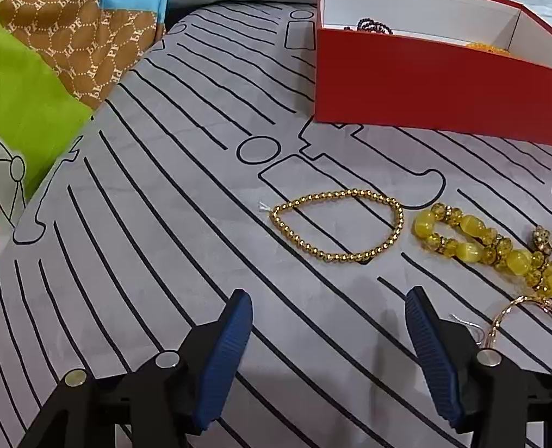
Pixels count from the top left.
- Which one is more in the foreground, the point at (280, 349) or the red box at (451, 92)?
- The point at (280, 349)
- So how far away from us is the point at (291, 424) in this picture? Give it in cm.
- 11.2 cm
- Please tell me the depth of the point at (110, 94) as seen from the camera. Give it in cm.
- 24.6 cm
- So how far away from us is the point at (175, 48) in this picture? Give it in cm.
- 28.5 cm
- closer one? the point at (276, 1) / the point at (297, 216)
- The point at (297, 216)
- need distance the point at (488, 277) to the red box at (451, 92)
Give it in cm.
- 11.2 cm
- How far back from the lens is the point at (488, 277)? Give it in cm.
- 13.8 cm
